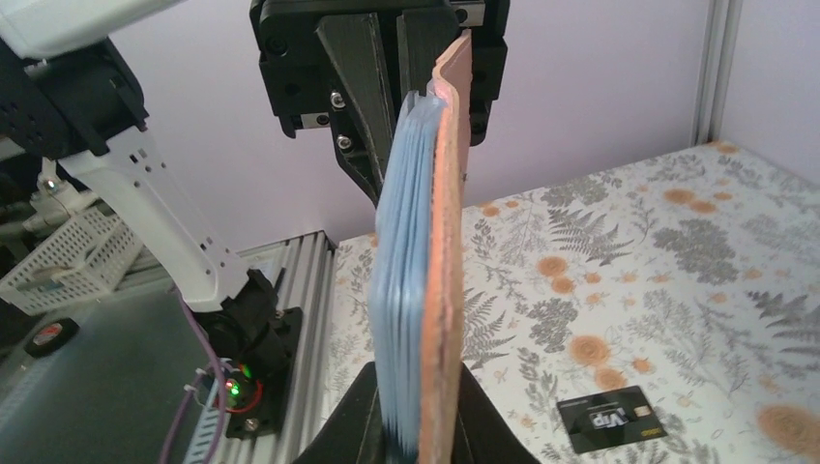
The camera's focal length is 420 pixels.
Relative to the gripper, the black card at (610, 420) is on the right.
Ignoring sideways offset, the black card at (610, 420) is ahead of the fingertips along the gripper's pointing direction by 22 cm.
